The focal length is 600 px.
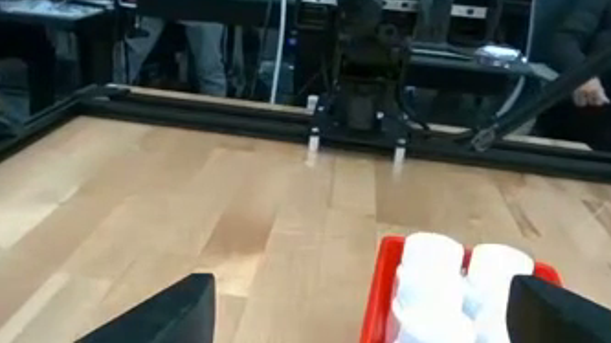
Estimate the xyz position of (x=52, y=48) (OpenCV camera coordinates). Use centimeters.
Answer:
(-105.3, -50.9, 245.7)

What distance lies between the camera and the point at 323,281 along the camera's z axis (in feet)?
1.521

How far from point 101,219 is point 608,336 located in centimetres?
49.2

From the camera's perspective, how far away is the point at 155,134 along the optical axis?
29.39 inches

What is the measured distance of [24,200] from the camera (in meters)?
0.530

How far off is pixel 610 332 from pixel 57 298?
39.1 centimetres

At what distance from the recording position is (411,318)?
0.997 feet

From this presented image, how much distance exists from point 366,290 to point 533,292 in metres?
0.367

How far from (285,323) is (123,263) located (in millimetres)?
139

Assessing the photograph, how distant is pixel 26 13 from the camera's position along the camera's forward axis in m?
1.944

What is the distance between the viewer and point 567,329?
0.275ft

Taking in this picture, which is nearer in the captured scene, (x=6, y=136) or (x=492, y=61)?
(x=6, y=136)

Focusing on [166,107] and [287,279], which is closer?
[287,279]

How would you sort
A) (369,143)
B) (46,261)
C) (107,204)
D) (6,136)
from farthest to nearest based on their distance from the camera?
(369,143)
(6,136)
(107,204)
(46,261)

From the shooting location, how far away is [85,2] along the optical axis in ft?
7.289

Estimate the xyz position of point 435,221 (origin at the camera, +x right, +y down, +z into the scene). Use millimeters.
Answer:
(130, 50, 598)

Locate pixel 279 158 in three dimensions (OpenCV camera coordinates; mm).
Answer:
(-32, -15, 719)

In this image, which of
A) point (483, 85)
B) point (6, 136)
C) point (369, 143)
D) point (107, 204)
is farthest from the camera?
point (483, 85)

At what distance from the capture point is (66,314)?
38.5 cm

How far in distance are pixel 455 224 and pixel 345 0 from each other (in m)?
0.241

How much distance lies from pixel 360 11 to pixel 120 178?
11.44 inches

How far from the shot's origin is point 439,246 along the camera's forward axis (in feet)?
1.171

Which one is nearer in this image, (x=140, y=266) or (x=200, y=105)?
(x=140, y=266)
